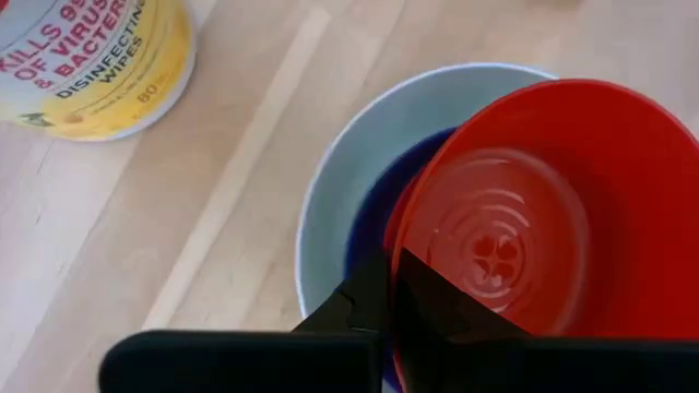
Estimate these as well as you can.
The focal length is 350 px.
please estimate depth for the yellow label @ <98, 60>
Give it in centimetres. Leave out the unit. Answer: 12.6
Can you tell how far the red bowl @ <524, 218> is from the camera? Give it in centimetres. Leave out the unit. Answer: 13.8
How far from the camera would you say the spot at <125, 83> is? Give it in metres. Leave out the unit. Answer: 0.144
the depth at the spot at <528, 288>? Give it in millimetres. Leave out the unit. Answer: 140
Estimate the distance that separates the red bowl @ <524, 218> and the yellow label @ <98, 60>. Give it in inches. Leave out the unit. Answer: 6.7
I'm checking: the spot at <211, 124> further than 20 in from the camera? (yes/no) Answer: no
